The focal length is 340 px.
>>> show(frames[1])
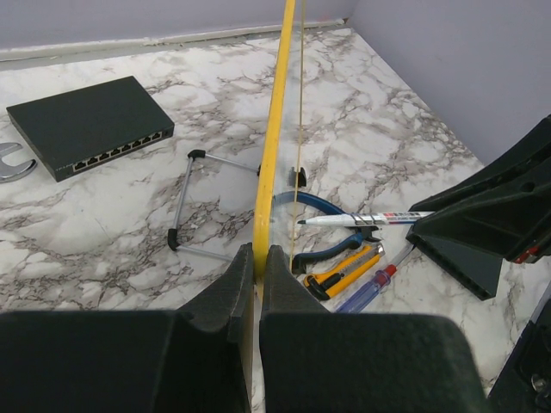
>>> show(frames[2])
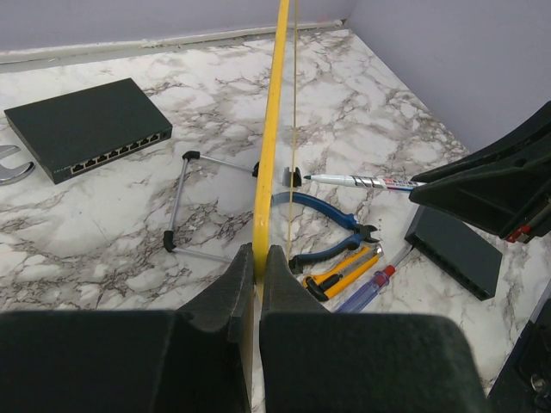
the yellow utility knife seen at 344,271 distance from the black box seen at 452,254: 8.0 inches
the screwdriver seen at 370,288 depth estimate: 17.7 inches
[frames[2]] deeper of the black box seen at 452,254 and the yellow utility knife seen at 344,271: the black box
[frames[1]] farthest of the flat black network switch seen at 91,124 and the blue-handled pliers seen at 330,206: the blue-handled pliers
